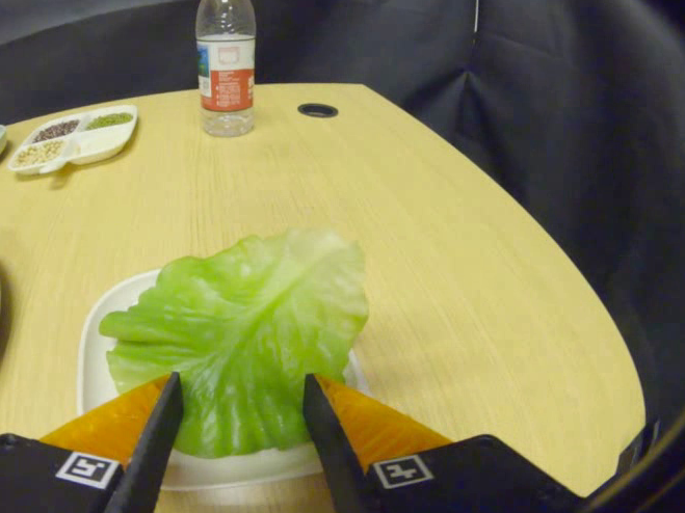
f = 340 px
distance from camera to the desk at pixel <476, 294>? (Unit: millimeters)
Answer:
226
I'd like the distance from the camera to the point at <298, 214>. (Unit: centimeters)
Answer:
26.0
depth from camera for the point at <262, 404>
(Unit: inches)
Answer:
5.4
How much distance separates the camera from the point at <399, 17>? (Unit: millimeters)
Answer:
566
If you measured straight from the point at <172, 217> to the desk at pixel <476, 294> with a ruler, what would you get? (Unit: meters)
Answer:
0.239
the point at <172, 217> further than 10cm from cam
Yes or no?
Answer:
Yes.
